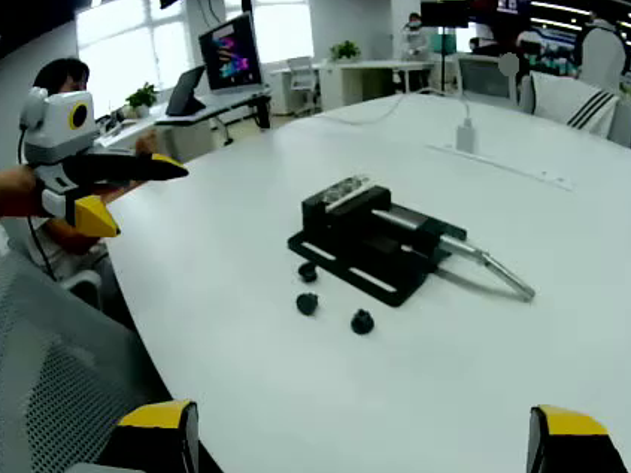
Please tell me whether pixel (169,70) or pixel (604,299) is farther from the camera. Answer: pixel (169,70)
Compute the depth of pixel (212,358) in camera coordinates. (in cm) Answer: 23.4
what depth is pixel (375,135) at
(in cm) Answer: 68.4
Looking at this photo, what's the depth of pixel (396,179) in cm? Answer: 46.5
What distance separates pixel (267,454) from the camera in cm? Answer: 16.4
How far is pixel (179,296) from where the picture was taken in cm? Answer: 30.6
